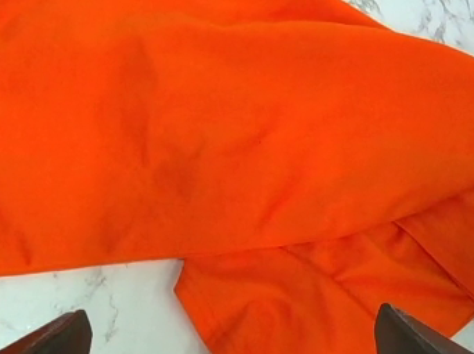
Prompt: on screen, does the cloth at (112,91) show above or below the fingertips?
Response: Above.

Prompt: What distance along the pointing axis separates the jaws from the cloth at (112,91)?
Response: 24.1 cm.

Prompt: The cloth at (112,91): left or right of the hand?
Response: Left.

